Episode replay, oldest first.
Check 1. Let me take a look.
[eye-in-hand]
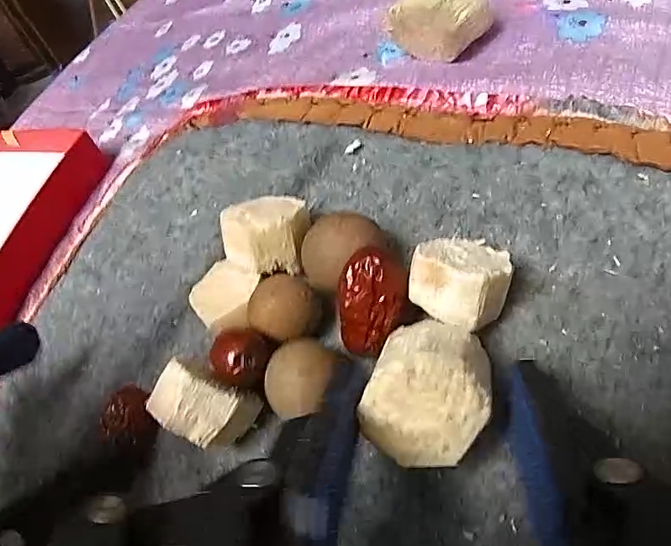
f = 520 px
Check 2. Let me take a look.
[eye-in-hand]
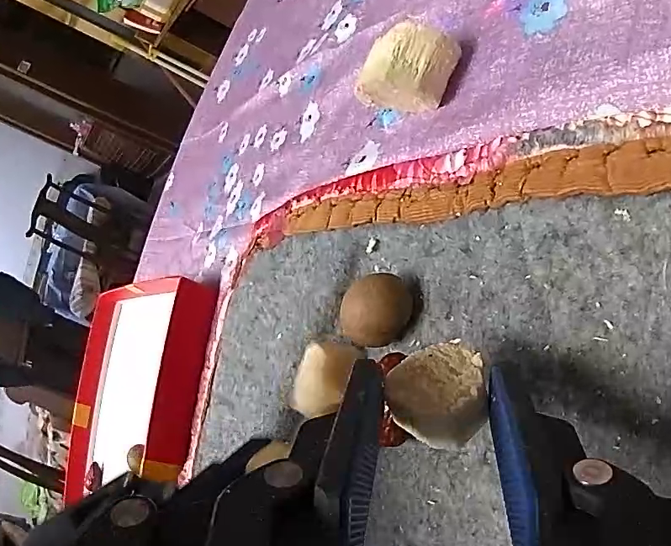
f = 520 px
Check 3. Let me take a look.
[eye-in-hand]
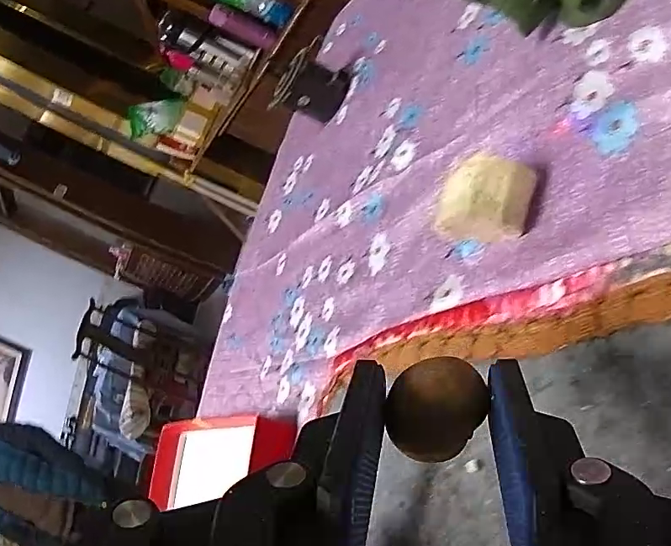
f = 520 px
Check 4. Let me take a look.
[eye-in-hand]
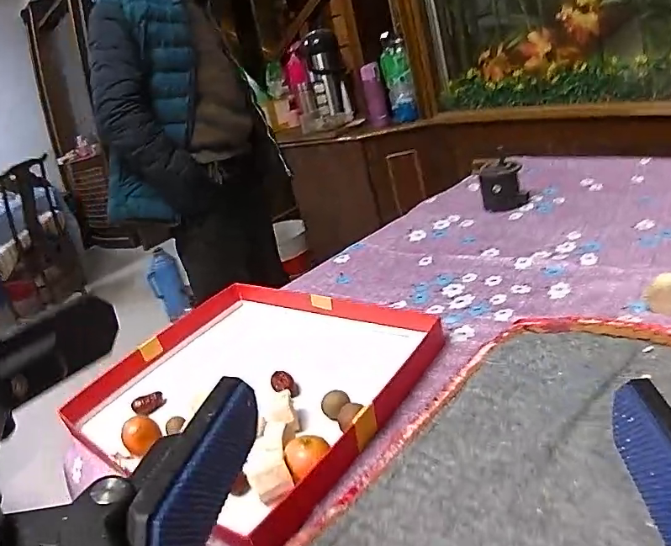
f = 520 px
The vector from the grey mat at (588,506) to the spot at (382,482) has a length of 133 mm.
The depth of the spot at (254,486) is 330 mm.
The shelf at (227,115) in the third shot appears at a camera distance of 1714 mm.
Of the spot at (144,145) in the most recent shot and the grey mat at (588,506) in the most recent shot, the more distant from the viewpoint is the spot at (144,145) in the most recent shot.
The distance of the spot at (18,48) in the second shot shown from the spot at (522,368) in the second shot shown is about 4260 mm.
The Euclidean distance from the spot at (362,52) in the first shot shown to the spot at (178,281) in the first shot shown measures 143 mm.
